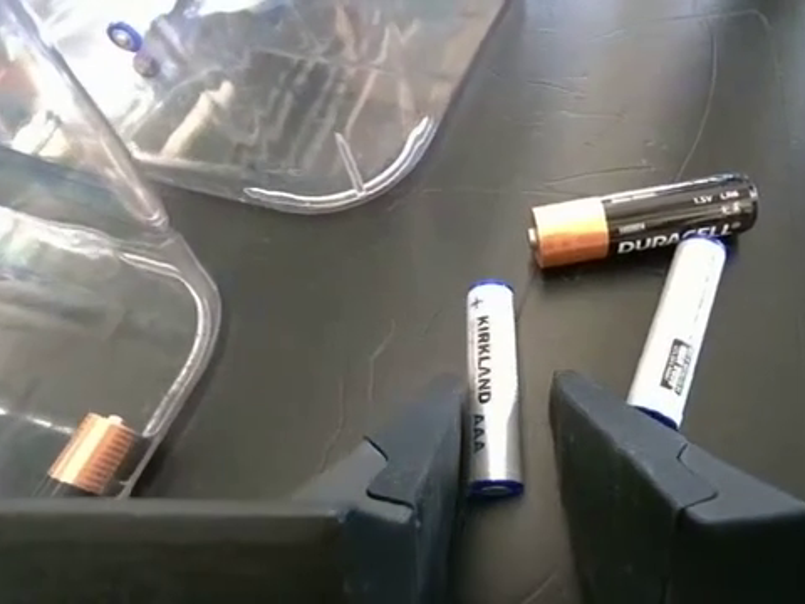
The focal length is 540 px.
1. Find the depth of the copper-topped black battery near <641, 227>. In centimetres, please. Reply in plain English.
In this image, the depth of the copper-topped black battery near <641, 227> is roughly 10.3 cm.
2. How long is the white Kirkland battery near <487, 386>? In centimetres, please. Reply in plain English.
The maximum extent of the white Kirkland battery near <487, 386> is roughly 3.9 cm.
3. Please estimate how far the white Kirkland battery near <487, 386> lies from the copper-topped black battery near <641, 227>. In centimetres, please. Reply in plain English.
As the crow flies, the white Kirkland battery near <487, 386> to the copper-topped black battery near <641, 227> is 4.2 cm.
